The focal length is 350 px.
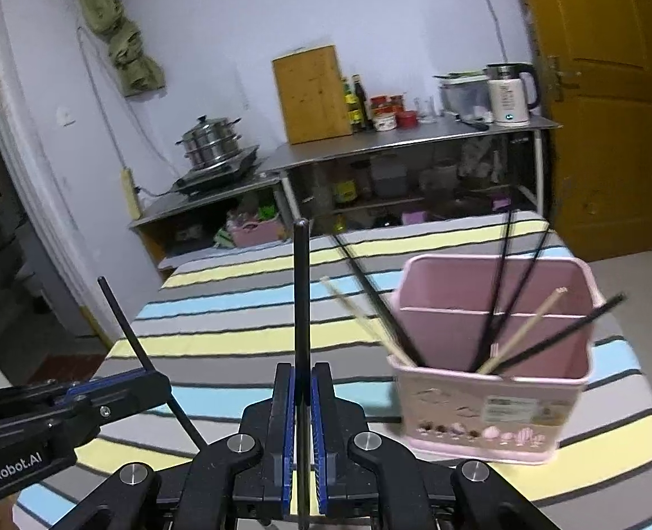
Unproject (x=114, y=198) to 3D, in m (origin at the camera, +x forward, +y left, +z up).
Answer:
(1.301, 0.922, 0.309)

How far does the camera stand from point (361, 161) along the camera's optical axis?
155.4cm

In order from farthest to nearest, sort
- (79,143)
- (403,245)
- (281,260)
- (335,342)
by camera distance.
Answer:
(79,143) > (281,260) > (403,245) > (335,342)

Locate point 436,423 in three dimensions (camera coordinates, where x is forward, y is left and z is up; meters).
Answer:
(0.241, -0.089, -0.122)

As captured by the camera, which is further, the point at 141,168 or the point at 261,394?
the point at 141,168

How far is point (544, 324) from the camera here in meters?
0.205

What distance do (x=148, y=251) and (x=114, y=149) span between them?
1.712ft

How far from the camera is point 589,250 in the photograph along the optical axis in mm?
1358

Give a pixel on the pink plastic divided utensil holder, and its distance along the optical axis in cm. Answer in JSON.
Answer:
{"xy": [487, 405], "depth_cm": 20.6}

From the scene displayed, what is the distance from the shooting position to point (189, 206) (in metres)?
1.325

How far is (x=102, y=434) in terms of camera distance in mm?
348

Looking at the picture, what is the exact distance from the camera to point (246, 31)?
1364mm

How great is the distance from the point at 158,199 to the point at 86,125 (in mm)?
537

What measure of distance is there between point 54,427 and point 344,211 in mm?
1592

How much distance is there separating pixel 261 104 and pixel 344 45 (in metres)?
0.498

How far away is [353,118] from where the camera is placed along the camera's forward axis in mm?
1498

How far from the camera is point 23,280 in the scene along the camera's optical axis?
193.9cm

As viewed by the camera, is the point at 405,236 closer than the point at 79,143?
Yes
